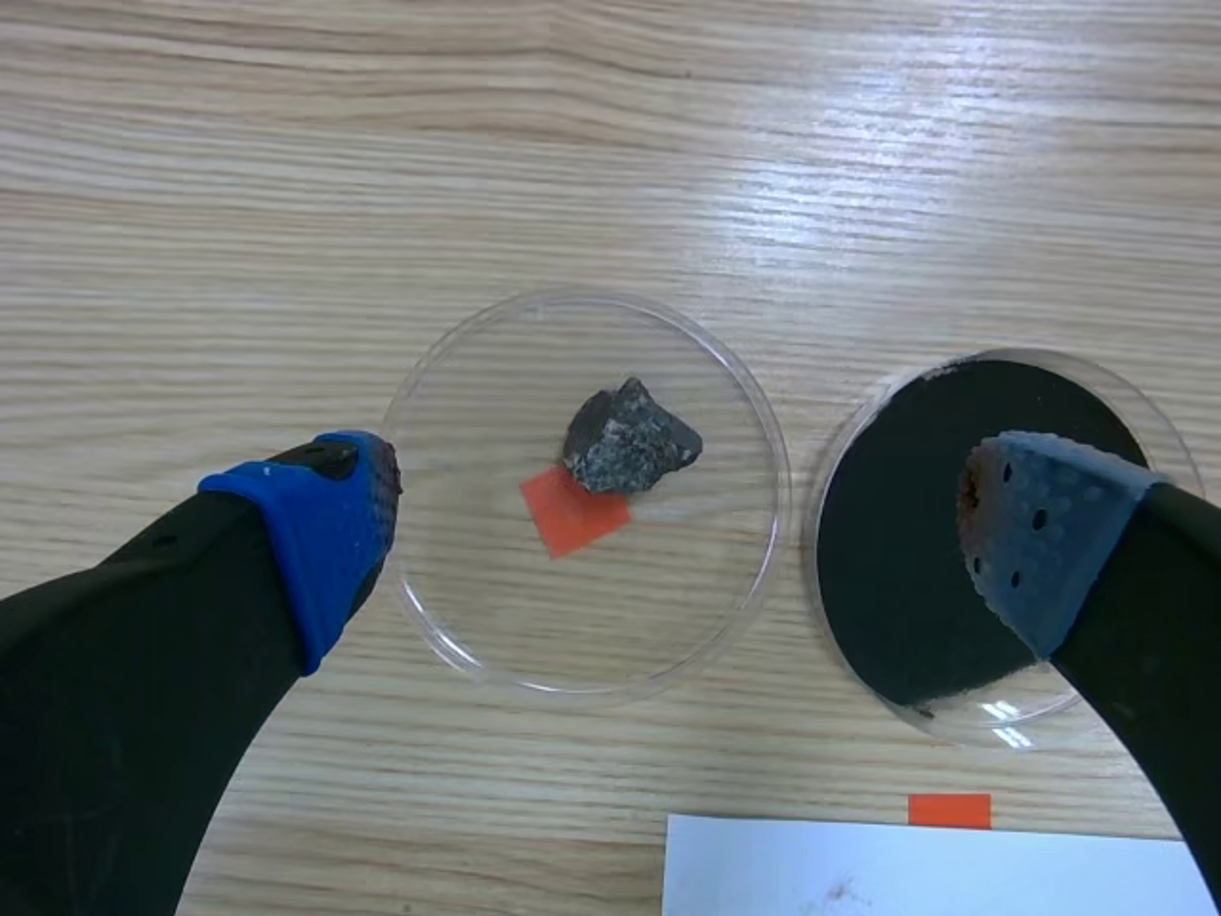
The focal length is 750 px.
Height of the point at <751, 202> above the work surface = 0.0 centimeters.
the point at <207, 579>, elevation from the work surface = 10.4 centimeters.
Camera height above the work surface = 18.1 centimeters.
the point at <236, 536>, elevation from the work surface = 9.9 centimeters.
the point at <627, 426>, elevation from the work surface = 1.8 centimeters.
